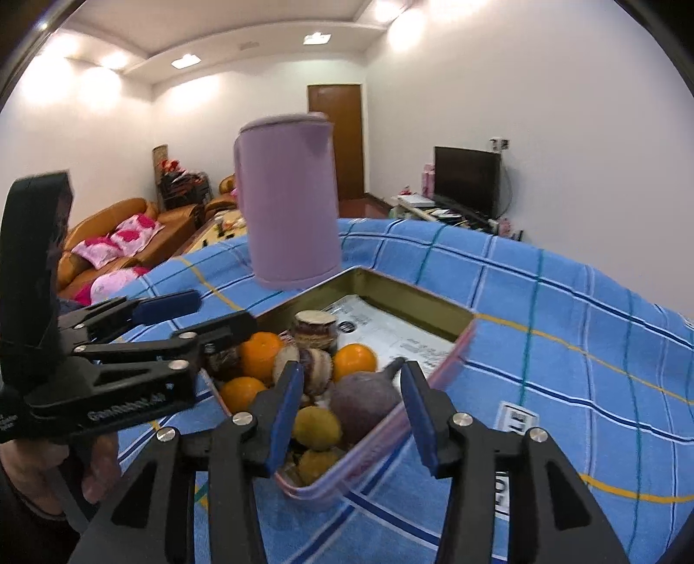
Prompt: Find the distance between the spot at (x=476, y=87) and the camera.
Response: Around 1.33 m.

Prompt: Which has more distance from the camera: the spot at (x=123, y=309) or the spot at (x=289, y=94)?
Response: The spot at (x=289, y=94).

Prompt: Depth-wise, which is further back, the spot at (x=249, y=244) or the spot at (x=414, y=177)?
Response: The spot at (x=414, y=177).

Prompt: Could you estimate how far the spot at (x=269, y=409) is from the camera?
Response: Around 0.08 m.

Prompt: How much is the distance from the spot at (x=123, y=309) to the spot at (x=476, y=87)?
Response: Around 2.24 m.

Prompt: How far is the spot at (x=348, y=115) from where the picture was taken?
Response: Around 3.52 m.

